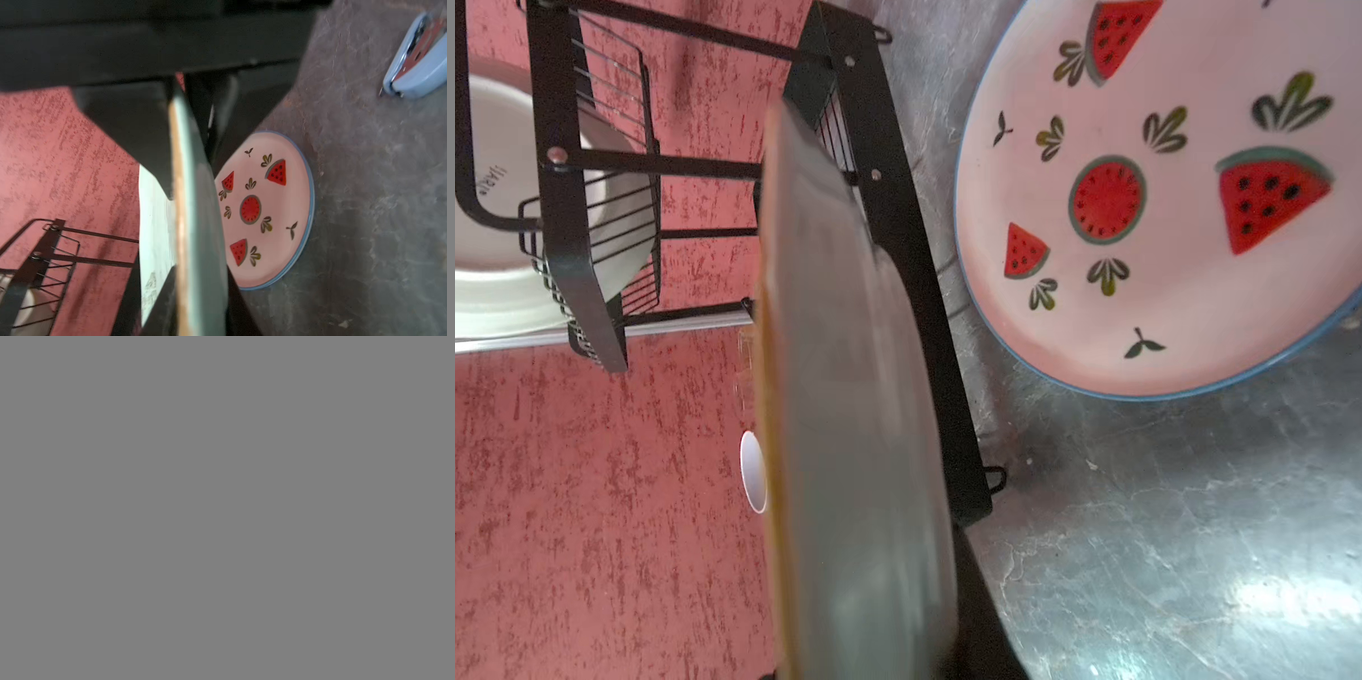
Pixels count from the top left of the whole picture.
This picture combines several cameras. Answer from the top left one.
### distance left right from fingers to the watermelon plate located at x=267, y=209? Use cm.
9.1 to the right

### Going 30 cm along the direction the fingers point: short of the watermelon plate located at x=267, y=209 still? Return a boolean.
false

